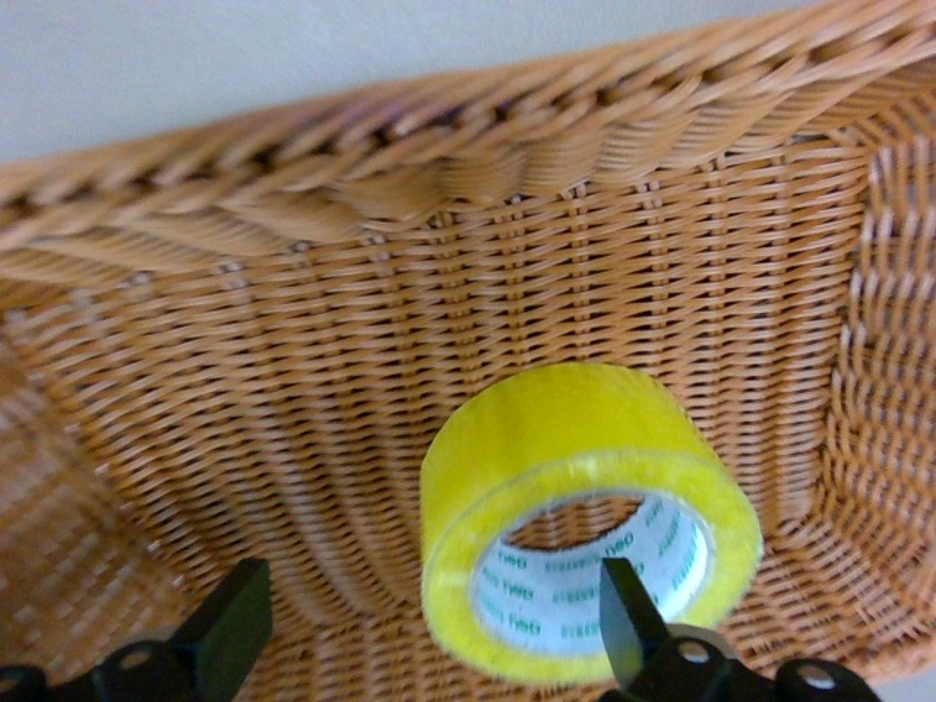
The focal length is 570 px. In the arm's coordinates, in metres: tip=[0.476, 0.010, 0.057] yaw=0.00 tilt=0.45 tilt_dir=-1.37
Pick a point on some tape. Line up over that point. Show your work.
Tape: pixel (571, 440)
Going straight down, the gripper lands at: (435, 546)
Gap right in the image ≈ 0.041 m
Gap up in the image ≈ 0.032 m
Image right, in the arm's axes = (cos(yaw), sin(yaw)) = (cos(0.00), sin(0.00)) = (1.000, 0.000)
Image up, in the arm's axes = (-sin(yaw), cos(yaw)) = (0.000, 1.000)
Move = gap right · image right + gap up · image up = 0.041 · (1.000, 0.000) + 0.032 · (0.000, 1.000) = (0.041, 0.032) m
Target = tip + move = (0.476, 0.010) + (0.041, 0.032) = (0.517, 0.042) m
Length of the move = √(0.041² + 0.032²) = 0.052 m
Lined up before moving (within 0.02 m)? 0.052 ≥ 0.02, so no
